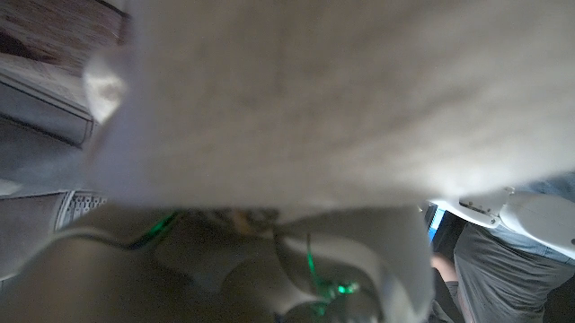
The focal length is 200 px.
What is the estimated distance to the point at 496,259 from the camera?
937mm

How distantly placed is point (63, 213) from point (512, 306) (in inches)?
63.66

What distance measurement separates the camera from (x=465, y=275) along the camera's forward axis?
3.400ft

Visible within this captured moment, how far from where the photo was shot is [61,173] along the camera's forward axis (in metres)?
0.380

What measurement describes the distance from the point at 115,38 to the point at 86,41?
0.152 feet

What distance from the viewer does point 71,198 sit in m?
0.396

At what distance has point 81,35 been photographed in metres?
0.369

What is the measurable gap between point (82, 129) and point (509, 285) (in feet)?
5.219

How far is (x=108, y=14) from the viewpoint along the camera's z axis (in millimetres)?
390

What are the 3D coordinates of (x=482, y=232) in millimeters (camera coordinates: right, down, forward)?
(1012, 312, 1012)

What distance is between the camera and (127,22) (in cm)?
40.9

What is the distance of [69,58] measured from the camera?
0.362m

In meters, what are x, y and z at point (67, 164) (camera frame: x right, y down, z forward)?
(-0.415, -0.003, 0.383)

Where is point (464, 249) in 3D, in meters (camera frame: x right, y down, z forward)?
(0.960, 0.411, 1.060)

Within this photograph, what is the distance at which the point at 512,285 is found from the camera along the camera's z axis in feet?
2.904
